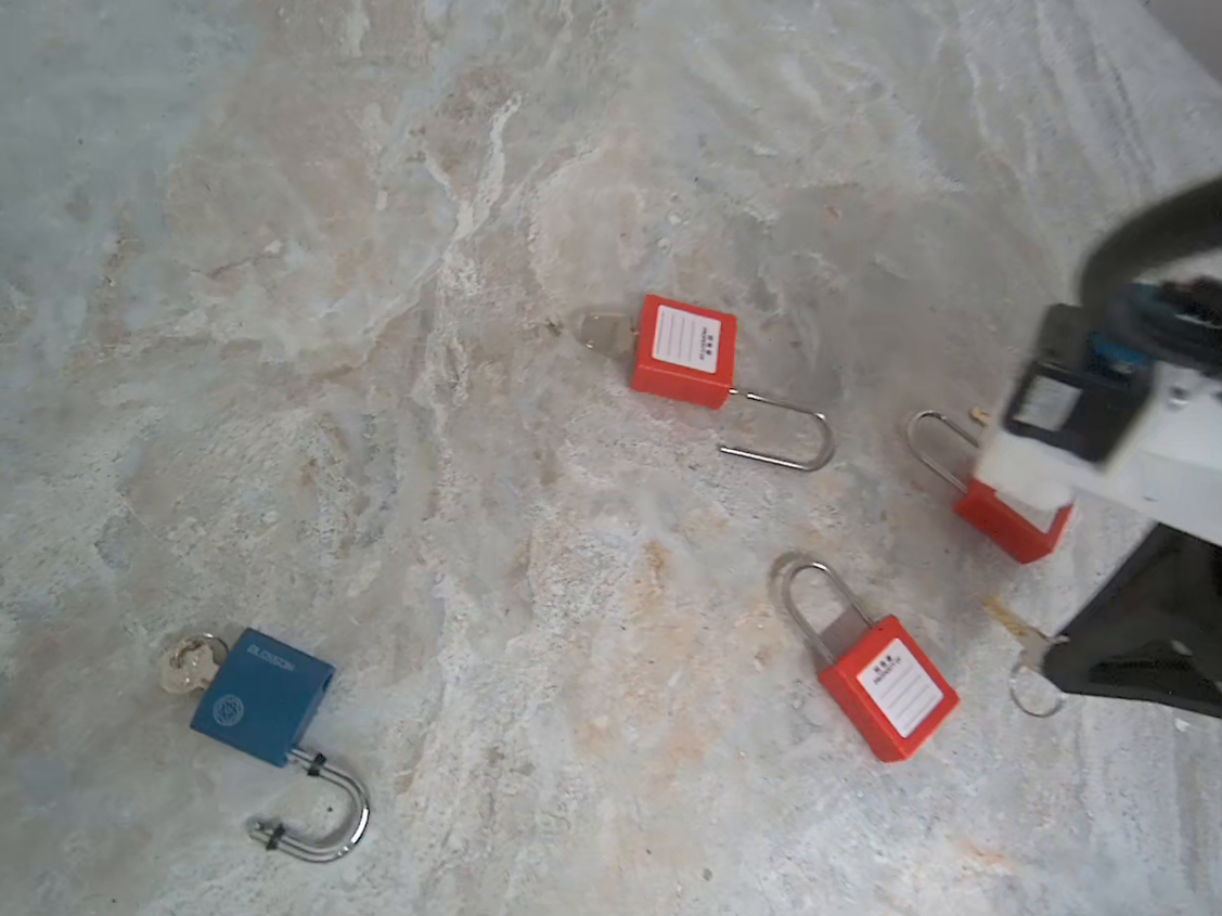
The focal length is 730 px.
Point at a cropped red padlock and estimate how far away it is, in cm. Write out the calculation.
Location: (888, 686)
Opposite edges: (820, 681), (898, 621)
Apparent size = sqrt((898 - 820)^2 + (681 - 621)^2) = 98 px
Real size: about 4.2 cm
Distance = focal length * real size / apparent size = 730 * 4.2 / 98 = 31.3 cm
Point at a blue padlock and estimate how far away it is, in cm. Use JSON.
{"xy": [267, 686], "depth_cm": 26.5}
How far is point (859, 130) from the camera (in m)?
0.432
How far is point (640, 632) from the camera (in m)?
0.314
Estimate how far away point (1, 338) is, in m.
0.297
